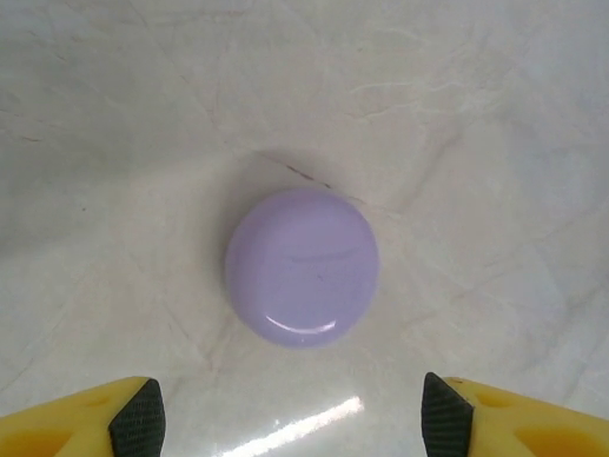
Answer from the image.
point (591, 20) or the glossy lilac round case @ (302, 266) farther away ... point (591, 20)
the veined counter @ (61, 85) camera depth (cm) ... 11.9
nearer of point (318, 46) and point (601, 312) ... point (318, 46)
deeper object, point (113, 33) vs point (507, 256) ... point (507, 256)
